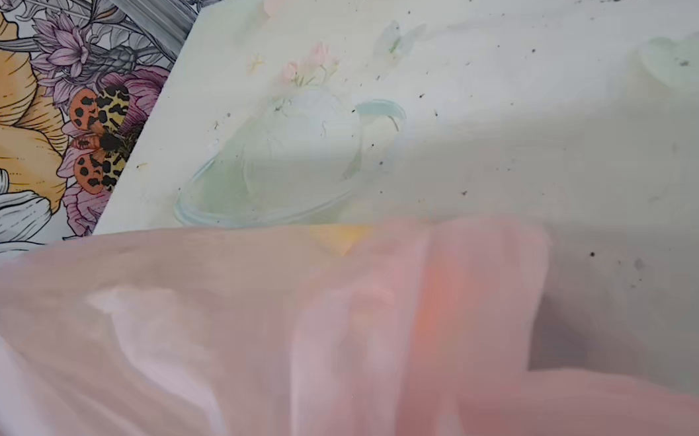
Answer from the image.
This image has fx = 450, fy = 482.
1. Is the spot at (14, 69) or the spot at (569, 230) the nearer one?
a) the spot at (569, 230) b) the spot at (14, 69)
a
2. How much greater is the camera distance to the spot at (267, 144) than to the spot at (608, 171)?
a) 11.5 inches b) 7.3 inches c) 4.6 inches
b
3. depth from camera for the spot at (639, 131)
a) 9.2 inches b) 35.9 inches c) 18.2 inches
a
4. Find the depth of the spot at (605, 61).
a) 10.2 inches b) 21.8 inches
a
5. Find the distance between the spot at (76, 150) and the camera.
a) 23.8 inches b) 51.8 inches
a
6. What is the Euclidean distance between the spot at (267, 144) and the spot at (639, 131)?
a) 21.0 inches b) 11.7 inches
b
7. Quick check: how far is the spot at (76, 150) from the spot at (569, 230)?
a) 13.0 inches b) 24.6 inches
b
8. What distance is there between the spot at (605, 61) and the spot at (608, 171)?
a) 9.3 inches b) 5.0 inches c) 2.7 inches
c
